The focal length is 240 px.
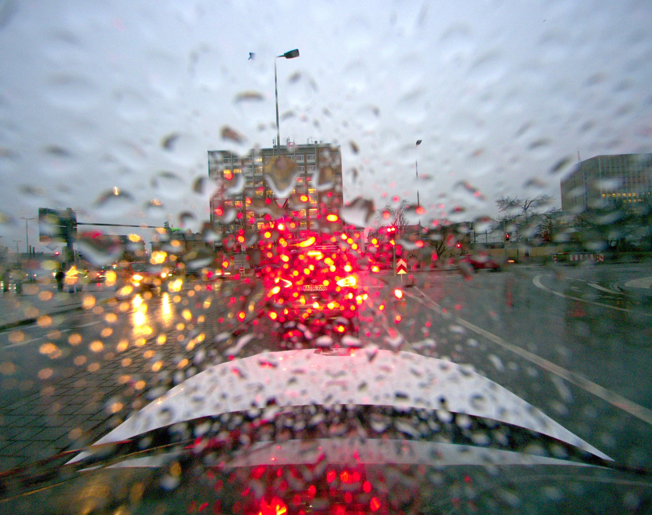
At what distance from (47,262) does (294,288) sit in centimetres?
7952

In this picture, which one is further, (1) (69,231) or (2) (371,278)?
(1) (69,231)

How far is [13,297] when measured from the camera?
51.7ft

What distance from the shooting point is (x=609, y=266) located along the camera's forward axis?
2107 cm

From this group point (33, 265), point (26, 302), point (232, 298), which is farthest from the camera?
point (33, 265)

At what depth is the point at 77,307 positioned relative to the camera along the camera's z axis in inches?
380

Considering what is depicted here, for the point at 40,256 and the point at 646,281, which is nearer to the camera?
the point at 646,281

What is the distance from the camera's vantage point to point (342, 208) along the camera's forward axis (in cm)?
7863

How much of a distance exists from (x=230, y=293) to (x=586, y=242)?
70.9m

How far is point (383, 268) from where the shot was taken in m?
12.7

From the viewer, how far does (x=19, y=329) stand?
261 inches

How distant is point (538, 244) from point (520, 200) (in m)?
16.4

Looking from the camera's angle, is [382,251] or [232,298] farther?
[232,298]

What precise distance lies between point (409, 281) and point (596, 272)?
21995 mm

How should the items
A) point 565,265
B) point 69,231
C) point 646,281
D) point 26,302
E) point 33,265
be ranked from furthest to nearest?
point 33,265 > point 565,265 > point 69,231 > point 26,302 > point 646,281

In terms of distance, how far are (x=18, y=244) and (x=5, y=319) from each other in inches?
2762

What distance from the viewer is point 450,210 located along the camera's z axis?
11657mm

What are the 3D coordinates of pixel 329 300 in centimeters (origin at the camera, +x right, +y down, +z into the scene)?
(-2, 86, 479)

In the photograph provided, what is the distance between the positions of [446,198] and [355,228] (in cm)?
591

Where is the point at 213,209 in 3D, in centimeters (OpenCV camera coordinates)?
(-3746, -1488, 7826)

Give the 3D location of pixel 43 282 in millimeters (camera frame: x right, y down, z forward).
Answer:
(-53948, 4811, 45804)

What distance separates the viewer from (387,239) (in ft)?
41.4

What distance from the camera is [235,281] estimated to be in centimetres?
2858
